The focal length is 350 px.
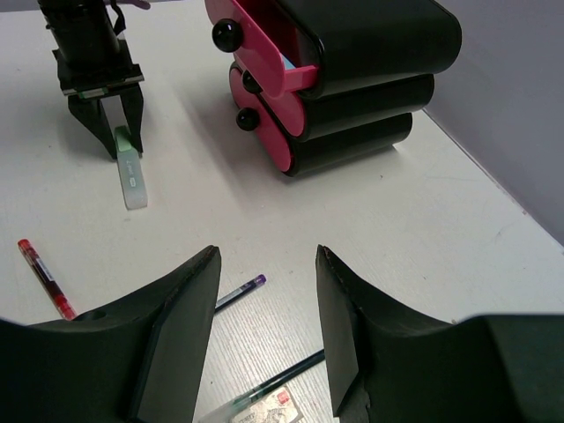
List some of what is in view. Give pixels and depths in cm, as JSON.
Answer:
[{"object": "white block", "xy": [268, 410], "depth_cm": 28.6}, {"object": "black box", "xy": [369, 43], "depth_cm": 32.9}, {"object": "dark pen", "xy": [239, 293], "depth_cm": 35.1}, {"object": "red pen", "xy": [42, 276], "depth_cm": 32.5}]

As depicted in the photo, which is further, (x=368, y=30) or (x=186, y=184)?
(x=186, y=184)

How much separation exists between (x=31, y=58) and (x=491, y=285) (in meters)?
0.698

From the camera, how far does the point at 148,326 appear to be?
0.229 ft

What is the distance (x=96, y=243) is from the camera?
0.357 m

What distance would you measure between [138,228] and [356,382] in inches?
13.75

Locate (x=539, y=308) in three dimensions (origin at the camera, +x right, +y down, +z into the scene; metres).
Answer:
(0.308, 0.110, 0.408)

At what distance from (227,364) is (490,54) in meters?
0.548

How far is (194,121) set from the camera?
18.91 inches

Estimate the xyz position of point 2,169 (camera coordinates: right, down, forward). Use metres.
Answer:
(-0.317, -0.053, 0.386)

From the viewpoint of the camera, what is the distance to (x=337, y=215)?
17.03 inches

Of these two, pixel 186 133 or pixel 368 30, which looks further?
pixel 186 133

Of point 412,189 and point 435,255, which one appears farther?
point 412,189

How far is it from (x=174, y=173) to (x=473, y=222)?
40.0 cm

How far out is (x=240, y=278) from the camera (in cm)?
36.3

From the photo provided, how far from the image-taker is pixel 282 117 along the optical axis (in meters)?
0.397

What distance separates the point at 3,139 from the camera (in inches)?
16.13

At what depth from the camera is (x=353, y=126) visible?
1.336ft
